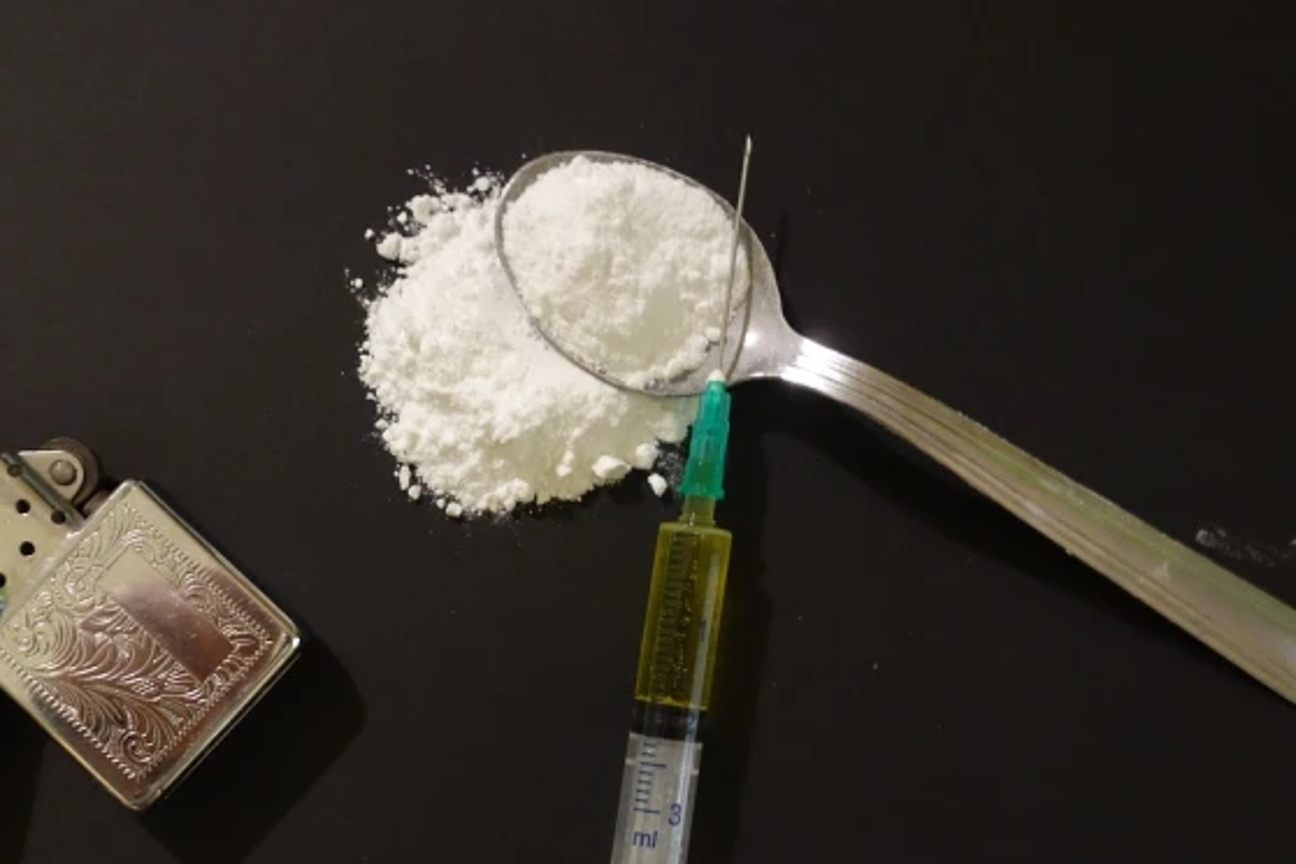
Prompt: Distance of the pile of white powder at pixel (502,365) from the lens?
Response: Approx. 0.255 metres.

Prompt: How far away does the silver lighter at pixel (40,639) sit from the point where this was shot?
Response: Approx. 0.253 metres.

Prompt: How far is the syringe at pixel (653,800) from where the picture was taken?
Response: Approx. 0.252 metres.

